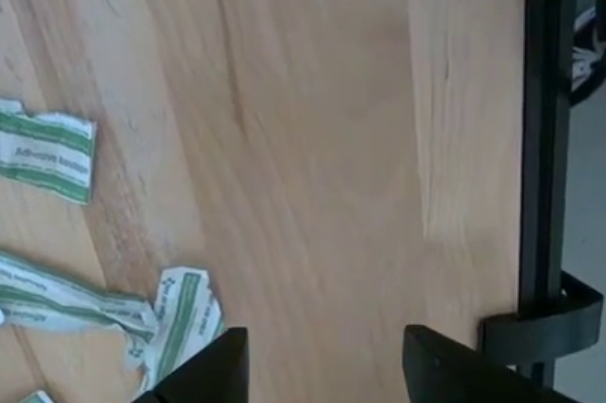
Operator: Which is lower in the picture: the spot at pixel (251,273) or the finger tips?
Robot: the finger tips
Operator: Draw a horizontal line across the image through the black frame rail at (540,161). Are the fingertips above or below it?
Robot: below
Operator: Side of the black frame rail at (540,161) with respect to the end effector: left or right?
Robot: right
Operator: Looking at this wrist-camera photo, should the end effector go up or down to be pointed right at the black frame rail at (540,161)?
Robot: up
